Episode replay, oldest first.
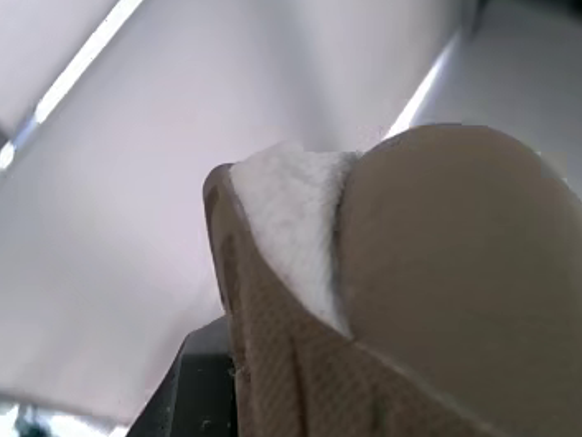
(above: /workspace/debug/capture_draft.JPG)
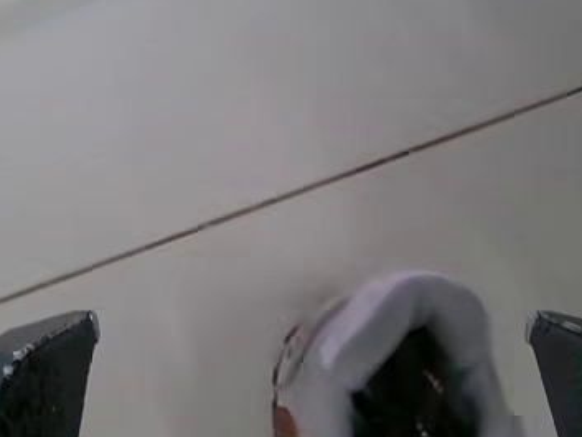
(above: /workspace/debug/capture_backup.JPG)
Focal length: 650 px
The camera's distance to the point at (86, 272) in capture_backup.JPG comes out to 203 mm.
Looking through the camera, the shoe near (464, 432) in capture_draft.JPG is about 56 mm away.
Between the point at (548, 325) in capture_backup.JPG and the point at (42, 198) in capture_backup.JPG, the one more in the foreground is the point at (548, 325) in capture_backup.JPG.
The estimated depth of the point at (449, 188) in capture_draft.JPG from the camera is 71 mm.
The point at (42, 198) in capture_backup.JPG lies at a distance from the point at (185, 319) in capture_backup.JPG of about 62 mm.
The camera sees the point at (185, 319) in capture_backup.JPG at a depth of 199 mm.
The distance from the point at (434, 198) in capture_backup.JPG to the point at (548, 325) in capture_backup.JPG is 117 mm.
